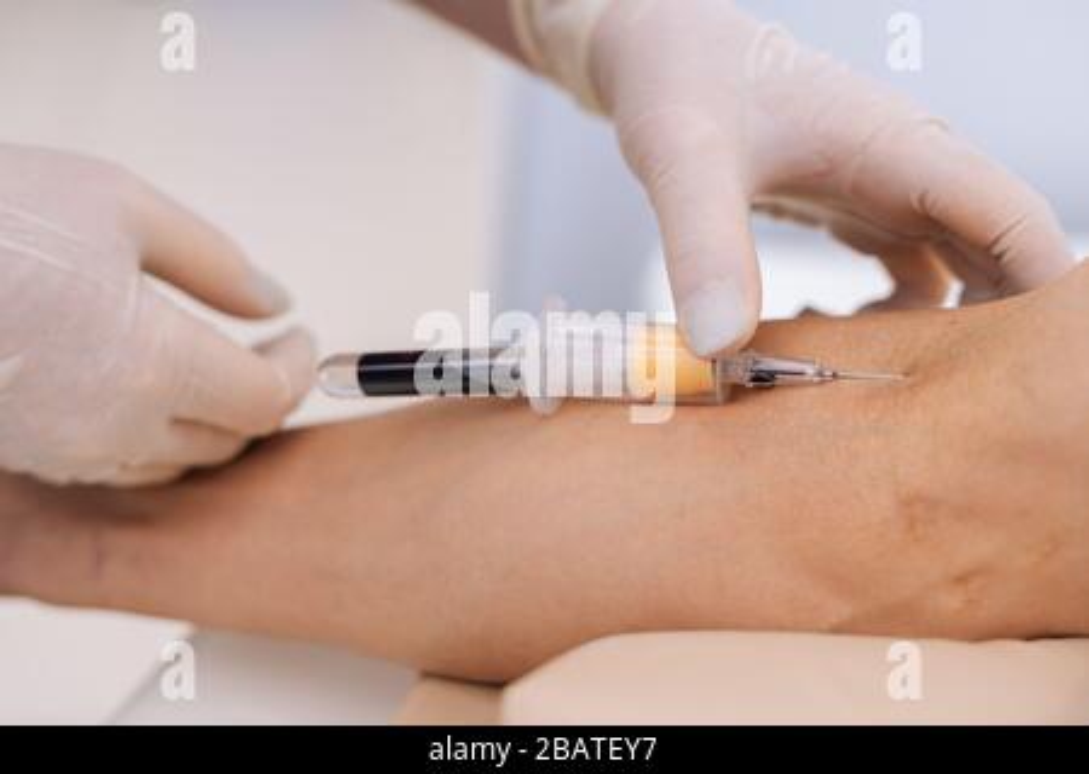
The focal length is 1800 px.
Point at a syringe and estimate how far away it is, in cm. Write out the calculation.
Location: (577, 371)
Edges: (320, 371), (901, 376)
Span in pixels = √((901 − 320)² + (376 − 371)²) = 581 px
Real span ≈ 16.5 cm
Depth = focal length × real span ÷ span in pixels = 1800 × 16.5 ÷ 581 = 51.1 cm
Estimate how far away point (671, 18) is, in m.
0.612
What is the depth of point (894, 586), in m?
0.479
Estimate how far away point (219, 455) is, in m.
0.599
